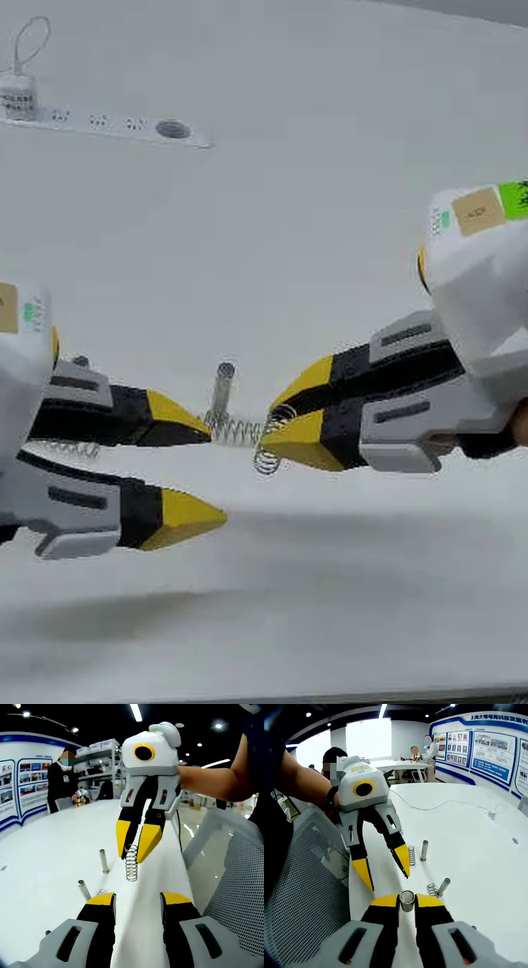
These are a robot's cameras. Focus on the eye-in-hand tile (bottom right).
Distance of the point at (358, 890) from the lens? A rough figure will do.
0.22 m
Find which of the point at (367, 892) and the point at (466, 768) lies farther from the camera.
the point at (466, 768)
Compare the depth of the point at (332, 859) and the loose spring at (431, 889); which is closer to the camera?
the loose spring at (431, 889)
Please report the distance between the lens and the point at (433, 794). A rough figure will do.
0.59 m
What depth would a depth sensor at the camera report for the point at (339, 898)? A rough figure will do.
0.21 m
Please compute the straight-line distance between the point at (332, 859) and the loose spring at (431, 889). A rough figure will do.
0.24 m
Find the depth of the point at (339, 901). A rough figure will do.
0.21 m
